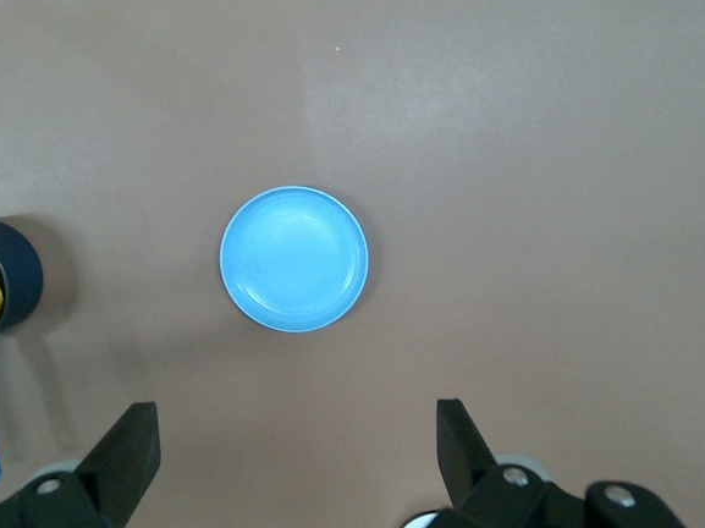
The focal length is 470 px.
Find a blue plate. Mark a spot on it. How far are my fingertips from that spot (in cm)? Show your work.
Where the fingertips would meet: pixel (297, 408), depth ≈ 16.4 cm
Blue plate: pixel (295, 258), depth ≈ 63.7 cm
Forward = object depth - fingertip depth = 63.7 - 16.4 = 47.3 cm
Right of the fingertips ≈ -3.5 cm
Down from the fingertips ≈ -3.0 cm
Straight-line distance = √(forward² + right² + down²) = √(47.3² + (-3.5)² + (-3.0)²) = 47.5 cm
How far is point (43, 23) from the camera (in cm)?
61.3
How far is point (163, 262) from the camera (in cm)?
65.3
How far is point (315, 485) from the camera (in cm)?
69.5
